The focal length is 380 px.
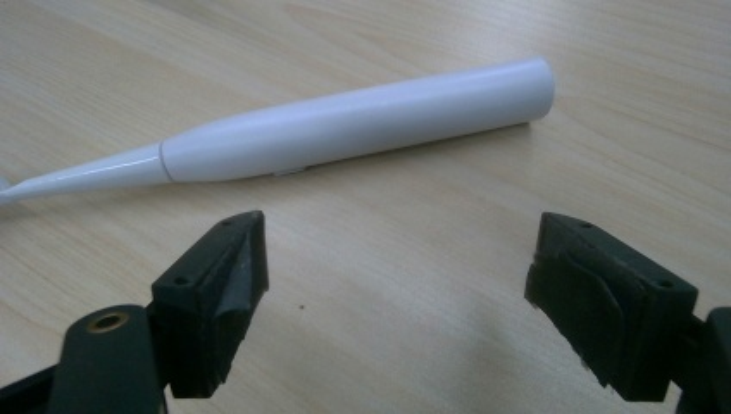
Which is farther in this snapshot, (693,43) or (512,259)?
(693,43)

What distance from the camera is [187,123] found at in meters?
0.167

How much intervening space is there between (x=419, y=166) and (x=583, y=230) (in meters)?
0.080

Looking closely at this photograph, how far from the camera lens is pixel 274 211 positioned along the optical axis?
14.5 cm

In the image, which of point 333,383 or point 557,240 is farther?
point 333,383

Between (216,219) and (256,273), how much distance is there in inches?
2.50

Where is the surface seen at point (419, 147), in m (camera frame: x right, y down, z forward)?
(0.023, -0.025, 0.158)

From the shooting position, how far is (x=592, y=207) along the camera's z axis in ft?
0.471

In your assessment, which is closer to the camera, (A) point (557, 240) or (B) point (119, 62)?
(A) point (557, 240)

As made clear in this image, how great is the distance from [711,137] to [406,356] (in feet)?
0.525

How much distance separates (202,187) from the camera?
15.0cm

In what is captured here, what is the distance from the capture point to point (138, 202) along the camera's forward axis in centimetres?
14.8

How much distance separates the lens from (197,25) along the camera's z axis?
7.85 inches

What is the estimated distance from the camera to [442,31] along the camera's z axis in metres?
0.193

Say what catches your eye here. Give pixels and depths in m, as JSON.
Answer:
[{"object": "toothbrush", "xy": [345, 125], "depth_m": 0.142}]

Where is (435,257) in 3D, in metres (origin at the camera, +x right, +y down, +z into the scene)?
(0.025, 0.018, 0.135)

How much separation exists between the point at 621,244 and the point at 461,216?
0.070 meters

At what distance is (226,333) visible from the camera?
0.235 feet
